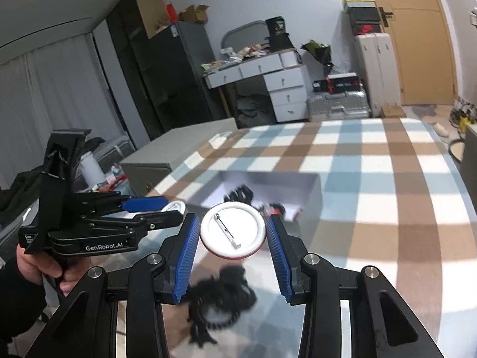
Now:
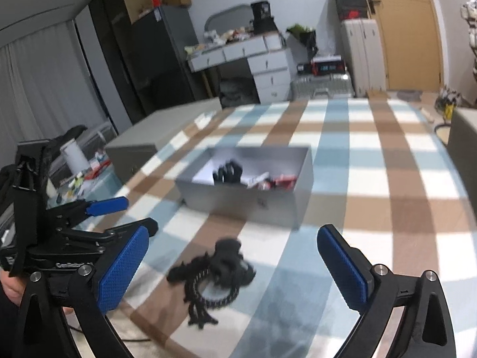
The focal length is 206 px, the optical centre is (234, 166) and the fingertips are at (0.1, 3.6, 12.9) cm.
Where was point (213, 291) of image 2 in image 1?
[215, 314]
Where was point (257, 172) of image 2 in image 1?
[267, 199]
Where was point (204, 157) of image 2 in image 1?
[216, 181]
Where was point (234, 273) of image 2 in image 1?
[236, 297]
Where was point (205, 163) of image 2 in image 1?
[216, 187]
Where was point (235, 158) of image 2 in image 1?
[246, 183]
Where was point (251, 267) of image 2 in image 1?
[253, 292]
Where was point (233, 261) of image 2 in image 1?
[235, 286]
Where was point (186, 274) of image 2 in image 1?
[191, 295]
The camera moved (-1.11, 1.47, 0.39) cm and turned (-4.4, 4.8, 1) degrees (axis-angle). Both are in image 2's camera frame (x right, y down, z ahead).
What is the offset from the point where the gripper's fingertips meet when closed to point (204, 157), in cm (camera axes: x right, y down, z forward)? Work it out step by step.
In image 1: (216, 181)
Lens distortion: small
With the camera's turn undone = (216, 181) rotated by (4.4, -4.8, -1) degrees = (199, 166)
Shift in y = 166 - 157 = 9 px, too small to triangulate
Depth ≈ 35.7 cm
Right of the camera = (x - centre x) × depth / focal length = (204 - 234) × 35.7 / 206 = -5.2 cm
Down from the camera = (y - centre y) × depth / focal length = (157 - 166) × 35.7 / 206 = -1.6 cm
Offset = (right, down, depth) - fingertips = (-5.2, -1.6, 35.7) - (0.1, 3.6, 12.9) = (-5.3, -5.2, 22.8) cm
Would the fingertips close on that exact spot? no
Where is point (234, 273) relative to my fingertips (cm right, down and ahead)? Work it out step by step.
In image 1: (236, 297)
Lens distortion: large, but it has little effect on this depth
With the camera's turn undone = (236, 297) rotated by (4.4, -4.8, -1) degrees = (221, 276)
Shift in x = 221 - 234 = -13 px
Pixels from centre = 221 - 234 = -13 px
Depth = (focal length × move right - pixels from centre × move ahead) / shift = (206 × (-1.11) - (-13) × 0.39) / (-13) = (-228.66 - (-5.07)) / (-13) = -223.59 / (-13) = 17.2 cm
Right of the camera ≈ 0.0 cm
Down from the camera ≈ 9.9 cm
Offset = (right, down, depth) - fingertips = (0.0, 9.9, 17.2) - (0.1, 3.6, 12.9) = (-0.1, 6.3, 4.3) cm
Would the fingertips close on that exact spot? no
